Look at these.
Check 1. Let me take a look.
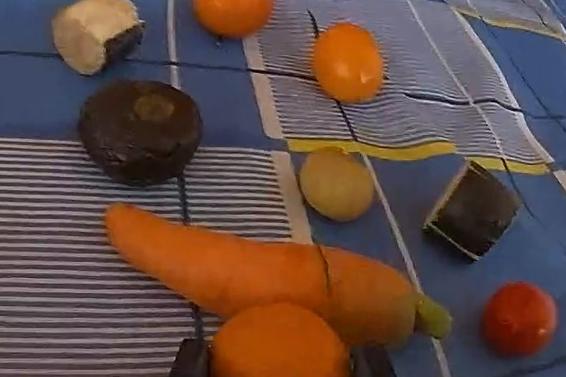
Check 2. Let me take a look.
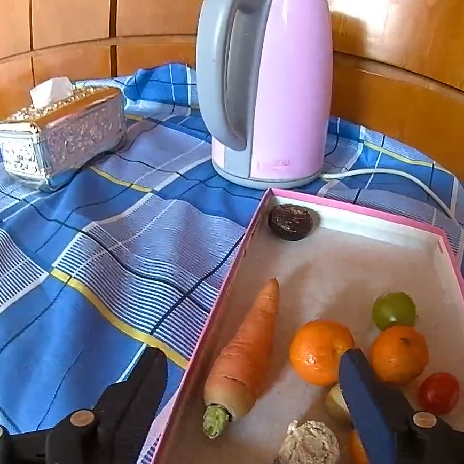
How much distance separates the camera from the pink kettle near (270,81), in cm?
That's 29 cm.
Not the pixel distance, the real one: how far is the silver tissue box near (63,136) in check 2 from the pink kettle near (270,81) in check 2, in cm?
My estimate is 26 cm.
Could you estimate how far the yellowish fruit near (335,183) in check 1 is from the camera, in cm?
Looks like 18 cm.
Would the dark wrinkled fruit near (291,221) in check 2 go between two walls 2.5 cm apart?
No
